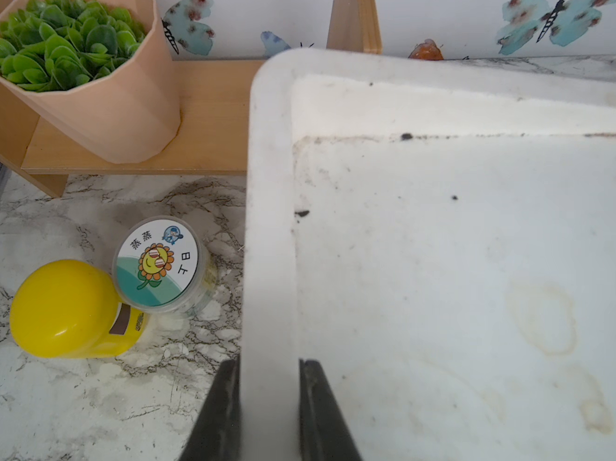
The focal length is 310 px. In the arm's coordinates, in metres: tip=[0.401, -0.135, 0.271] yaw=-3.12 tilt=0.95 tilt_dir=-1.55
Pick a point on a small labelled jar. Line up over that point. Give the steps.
Small labelled jar: pixel (165, 270)
Going straight down, the gripper lands at: (264, 373)
Gap right in the picture ≈ -0.088 m
Gap up in the picture ≈ 0.075 m
Picture right, in the arm's axes = (cos(yaw), sin(yaw)) = (cos(-3.12), sin(-3.12)) = (-1.000, -0.022)
Picture up, in the arm's axes = (-sin(yaw), cos(yaw)) = (0.022, -1.000)
Move = gap right * picture right + gap up * picture up = -0.088 * (-1.000, -0.022) + 0.075 * (0.022, -1.000) = (0.090, -0.073) m
Goal = tip + move = (0.401, -0.135) + (0.090, -0.073) = (0.491, -0.208) m
Length of the move = sqrt(0.090^2 + (-0.073)^2) = 0.116 m
Lined up before moving (within 0.02 m)? 0.116 >= 0.02, so no
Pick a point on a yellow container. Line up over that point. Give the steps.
Yellow container: pixel (69, 315)
Going straight down, the gripper lands at: (264, 373)
Gap right in the picture ≈ -0.151 m
Gap up in the picture ≈ 0.037 m
Picture right, in the arm's axes = (cos(yaw), sin(yaw)) = (cos(-3.12), sin(-3.12)) = (-1.000, -0.022)
Picture up, in the arm's axes = (-sin(yaw), cos(yaw)) = (0.022, -1.000)
Move = gap right * picture right + gap up * picture up = -0.151 * (-1.000, -0.022) + 0.037 * (0.022, -1.000) = (0.152, -0.034) m
Goal = tip + move = (0.401, -0.135) + (0.152, -0.034) = (0.553, -0.169) m
Length of the move = sqrt(0.152^2 + (-0.034)^2) = 0.156 m
Lined up before moving (within 0.02 m)? 0.156 >= 0.02, so no
